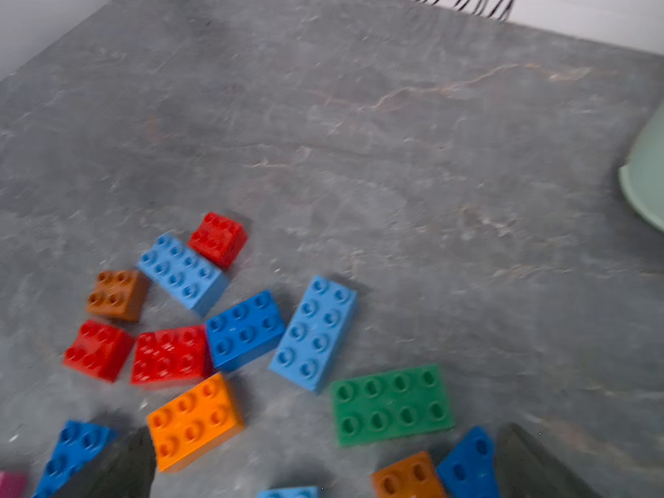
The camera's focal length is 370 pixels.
Input: As the wrist camera sees it, which direction, right or left, brings the gripper toward contact with the blue six-stud brick @ (245, 332)?
Output: left
Input: If the aim is to nudge the green brick @ (396, 403) so it ends up nearer the blue six-stud brick @ (245, 332), should the gripper contact the green brick @ (396, 403) on its right or left side from the camera's perspective?
Output: right
